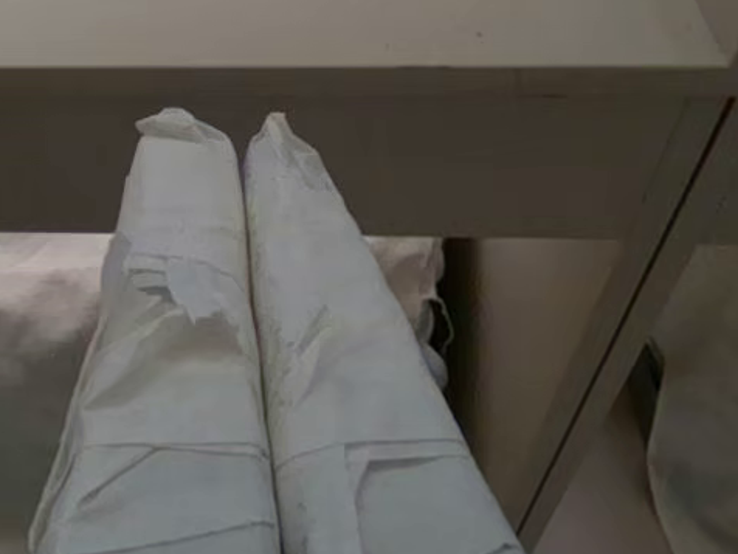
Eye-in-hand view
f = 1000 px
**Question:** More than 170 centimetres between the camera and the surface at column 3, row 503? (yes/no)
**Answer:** no

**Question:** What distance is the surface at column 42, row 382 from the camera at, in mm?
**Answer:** 680

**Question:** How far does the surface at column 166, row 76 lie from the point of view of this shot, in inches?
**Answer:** 14.1

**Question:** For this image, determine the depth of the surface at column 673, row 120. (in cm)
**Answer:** 41.0

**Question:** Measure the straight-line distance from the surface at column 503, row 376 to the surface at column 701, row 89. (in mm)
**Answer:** 307

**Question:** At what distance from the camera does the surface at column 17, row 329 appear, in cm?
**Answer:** 66.6

